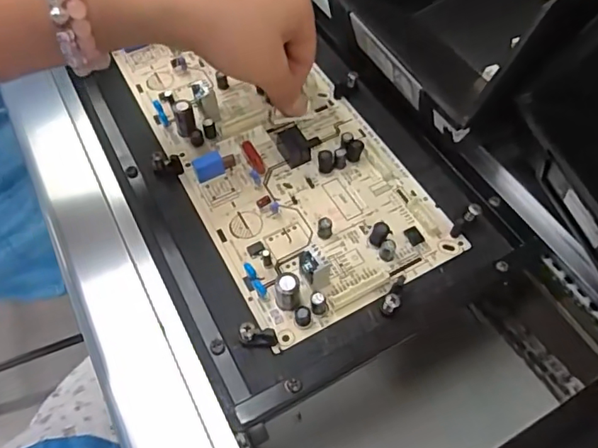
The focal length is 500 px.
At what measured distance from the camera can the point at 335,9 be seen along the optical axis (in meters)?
0.40

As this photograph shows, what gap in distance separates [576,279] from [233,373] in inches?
7.89

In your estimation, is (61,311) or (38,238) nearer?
(38,238)

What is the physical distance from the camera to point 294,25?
0.29 meters

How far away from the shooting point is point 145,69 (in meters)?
0.38

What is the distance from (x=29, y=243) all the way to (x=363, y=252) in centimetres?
44.7

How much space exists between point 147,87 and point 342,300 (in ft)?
0.73

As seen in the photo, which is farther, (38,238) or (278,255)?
(38,238)

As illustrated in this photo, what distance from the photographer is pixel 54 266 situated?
2.023 feet

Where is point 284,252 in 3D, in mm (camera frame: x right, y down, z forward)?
(-9, 16, 295)

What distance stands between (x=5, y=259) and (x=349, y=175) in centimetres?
45.5

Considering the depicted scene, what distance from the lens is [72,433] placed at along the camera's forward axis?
0.47 m

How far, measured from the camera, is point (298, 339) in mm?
268

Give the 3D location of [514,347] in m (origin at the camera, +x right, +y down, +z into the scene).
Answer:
(0.160, 0.092, 0.373)

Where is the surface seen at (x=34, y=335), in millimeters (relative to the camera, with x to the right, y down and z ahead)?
(-601, 254, 1141)

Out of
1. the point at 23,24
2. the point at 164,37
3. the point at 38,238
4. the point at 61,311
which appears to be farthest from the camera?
the point at 61,311

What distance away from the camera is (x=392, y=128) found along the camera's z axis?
35.0 centimetres

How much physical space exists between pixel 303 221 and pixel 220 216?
0.05 metres

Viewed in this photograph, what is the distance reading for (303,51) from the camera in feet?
1.03

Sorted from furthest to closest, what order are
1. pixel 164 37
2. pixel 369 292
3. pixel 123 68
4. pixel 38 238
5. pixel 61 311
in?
pixel 61 311, pixel 38 238, pixel 123 68, pixel 369 292, pixel 164 37

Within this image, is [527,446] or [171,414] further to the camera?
[171,414]

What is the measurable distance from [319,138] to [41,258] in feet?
1.38

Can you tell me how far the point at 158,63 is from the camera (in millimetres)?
384
